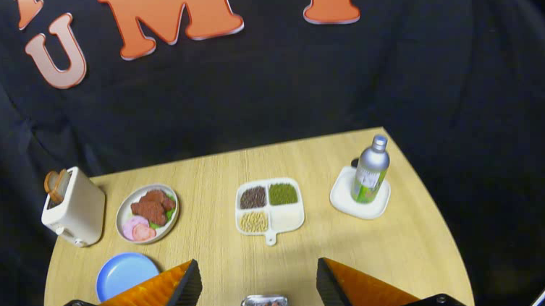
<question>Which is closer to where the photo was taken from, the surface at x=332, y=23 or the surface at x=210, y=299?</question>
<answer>The surface at x=210, y=299</answer>
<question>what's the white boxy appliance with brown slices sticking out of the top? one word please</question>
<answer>toaster</answer>
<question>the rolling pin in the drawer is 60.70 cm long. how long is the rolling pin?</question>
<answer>60.70 cm</answer>
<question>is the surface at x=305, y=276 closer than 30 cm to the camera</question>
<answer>No</answer>
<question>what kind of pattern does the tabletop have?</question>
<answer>it has a light wood grain pattern.</answer>
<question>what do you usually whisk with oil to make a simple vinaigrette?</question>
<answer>vinegar</answer>
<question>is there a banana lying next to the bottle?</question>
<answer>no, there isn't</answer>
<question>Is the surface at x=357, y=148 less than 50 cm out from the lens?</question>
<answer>No</answer>
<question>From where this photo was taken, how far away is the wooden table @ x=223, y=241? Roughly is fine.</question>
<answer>Roughly 48 cm</answer>
